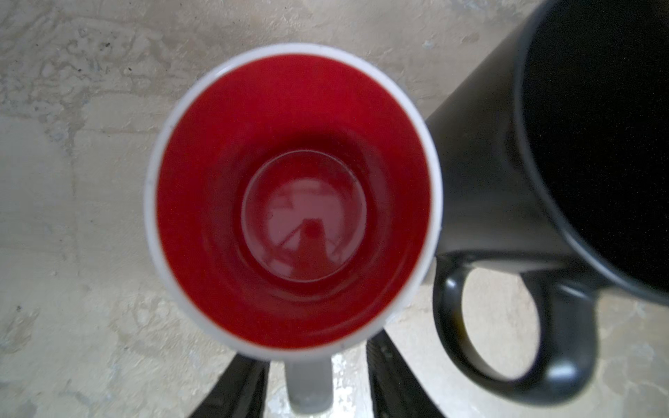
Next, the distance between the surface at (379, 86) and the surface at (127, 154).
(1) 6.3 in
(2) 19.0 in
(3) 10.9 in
(1) 6.3 in
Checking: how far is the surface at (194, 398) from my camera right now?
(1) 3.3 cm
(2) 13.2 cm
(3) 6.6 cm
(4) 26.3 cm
(2) 13.2 cm
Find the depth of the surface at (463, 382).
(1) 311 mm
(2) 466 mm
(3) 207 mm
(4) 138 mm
(4) 138 mm
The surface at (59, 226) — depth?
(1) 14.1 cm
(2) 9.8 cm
(1) 14.1 cm
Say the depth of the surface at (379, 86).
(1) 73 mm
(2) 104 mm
(1) 73 mm
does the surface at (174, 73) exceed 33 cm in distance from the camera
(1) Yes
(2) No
(2) No
